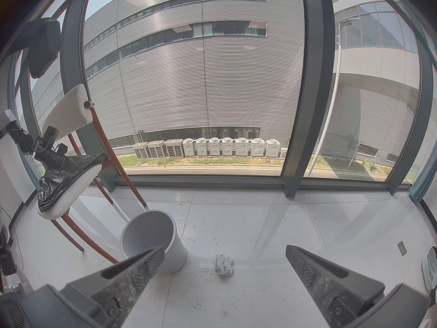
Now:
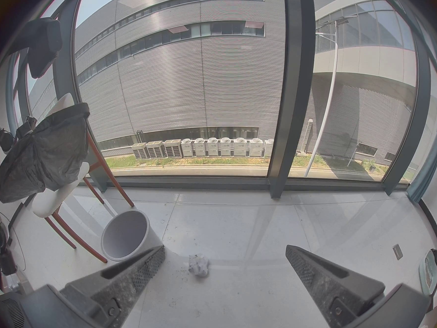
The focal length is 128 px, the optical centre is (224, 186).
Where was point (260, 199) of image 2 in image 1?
[275, 198]
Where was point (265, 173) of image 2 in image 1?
[278, 173]
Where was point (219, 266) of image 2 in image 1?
[241, 266]
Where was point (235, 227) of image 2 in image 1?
[254, 226]
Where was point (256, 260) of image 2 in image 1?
[278, 258]
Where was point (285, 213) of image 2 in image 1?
[300, 211]
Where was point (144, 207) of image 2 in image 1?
[157, 206]
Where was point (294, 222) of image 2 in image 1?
[309, 220]
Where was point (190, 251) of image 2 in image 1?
[212, 251]
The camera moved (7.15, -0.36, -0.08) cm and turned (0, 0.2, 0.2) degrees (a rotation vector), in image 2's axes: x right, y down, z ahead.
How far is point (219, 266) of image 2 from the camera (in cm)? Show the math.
Same point in image 1: (241, 266)
Lens distortion: too large to triangulate
Depth by eye ≈ 35.3 cm
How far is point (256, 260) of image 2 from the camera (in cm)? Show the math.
Same point in image 1: (278, 258)
Lens distortion: too large to triangulate
Depth by eye ≈ 36.5 cm
